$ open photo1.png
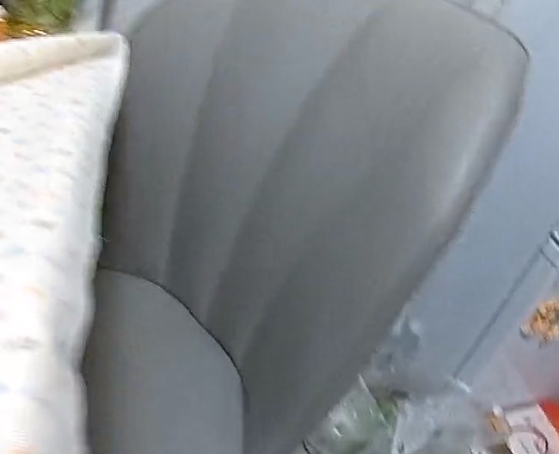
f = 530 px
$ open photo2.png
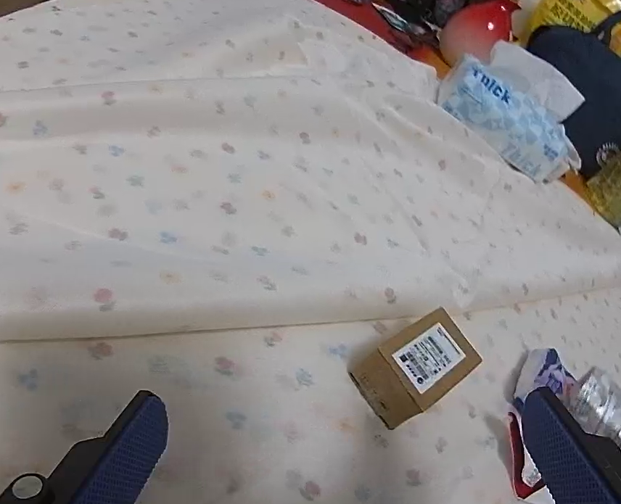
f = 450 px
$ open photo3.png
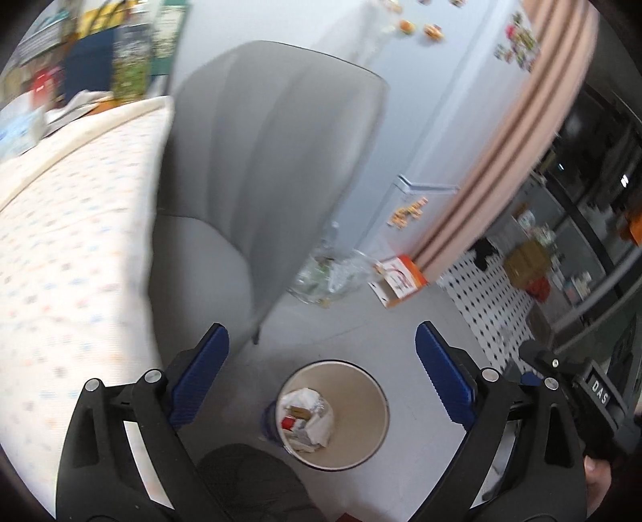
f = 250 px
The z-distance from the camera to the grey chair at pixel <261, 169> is 43.7 cm.
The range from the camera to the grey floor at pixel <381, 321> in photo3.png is 109.1 cm.
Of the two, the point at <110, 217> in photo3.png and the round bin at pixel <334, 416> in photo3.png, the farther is the round bin at pixel <334, 416> in photo3.png.
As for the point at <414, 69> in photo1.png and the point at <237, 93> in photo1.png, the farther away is the point at <237, 93> in photo1.png.
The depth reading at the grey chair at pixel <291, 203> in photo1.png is 53.3 cm.
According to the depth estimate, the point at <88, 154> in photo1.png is 35.5 cm from the camera.
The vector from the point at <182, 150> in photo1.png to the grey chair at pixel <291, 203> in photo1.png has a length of 16.6 cm.
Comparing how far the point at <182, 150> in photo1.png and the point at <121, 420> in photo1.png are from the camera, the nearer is the point at <121, 420> in photo1.png.
